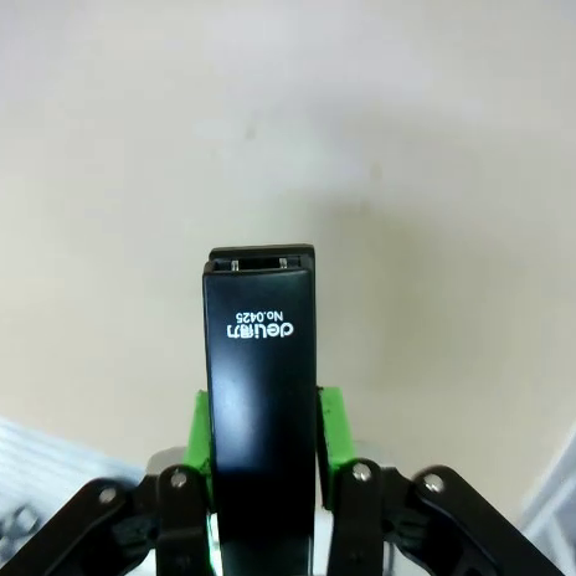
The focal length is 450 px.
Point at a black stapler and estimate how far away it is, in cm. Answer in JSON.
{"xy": [258, 374], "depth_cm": 11.5}
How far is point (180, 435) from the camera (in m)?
0.36
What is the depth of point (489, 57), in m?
0.21
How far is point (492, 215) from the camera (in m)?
0.25
